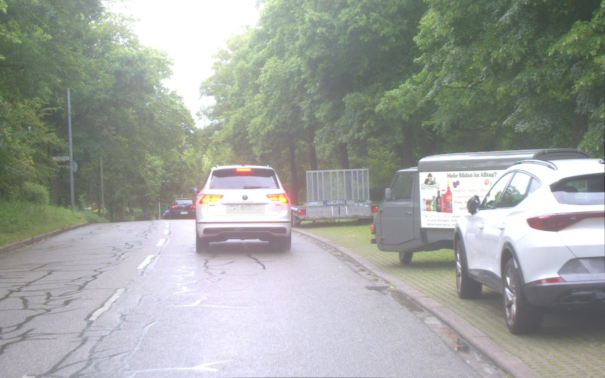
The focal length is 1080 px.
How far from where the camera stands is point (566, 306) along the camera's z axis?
8796 mm

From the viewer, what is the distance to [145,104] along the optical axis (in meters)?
65.6

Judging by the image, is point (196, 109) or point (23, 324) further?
point (196, 109)

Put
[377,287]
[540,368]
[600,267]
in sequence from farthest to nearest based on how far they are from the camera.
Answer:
[377,287]
[600,267]
[540,368]

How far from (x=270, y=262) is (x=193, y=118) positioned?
5572 centimetres

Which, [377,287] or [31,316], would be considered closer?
[31,316]

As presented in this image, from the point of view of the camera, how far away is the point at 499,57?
66.1ft

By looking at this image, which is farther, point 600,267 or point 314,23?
point 314,23

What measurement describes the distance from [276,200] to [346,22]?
886 inches

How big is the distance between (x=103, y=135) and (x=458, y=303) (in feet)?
194

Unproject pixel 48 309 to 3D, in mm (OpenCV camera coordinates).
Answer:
(-2888, 1414, 12379)

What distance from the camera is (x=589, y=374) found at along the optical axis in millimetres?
7823

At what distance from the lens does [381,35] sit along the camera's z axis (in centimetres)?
4055

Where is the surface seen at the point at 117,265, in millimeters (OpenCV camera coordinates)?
(-3074, 1335, 18146)

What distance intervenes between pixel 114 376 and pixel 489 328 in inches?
145

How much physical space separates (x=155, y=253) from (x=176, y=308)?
8.65 meters

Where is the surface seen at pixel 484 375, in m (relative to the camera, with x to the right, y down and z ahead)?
(1.37, 1.40, 8.03)

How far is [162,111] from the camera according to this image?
67900 millimetres

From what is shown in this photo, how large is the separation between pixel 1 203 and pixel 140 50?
33.5m

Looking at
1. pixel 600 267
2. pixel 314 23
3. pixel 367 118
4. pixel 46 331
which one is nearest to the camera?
pixel 600 267

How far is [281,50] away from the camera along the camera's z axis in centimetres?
5247

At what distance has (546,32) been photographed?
1826 centimetres

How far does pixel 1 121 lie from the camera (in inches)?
1505
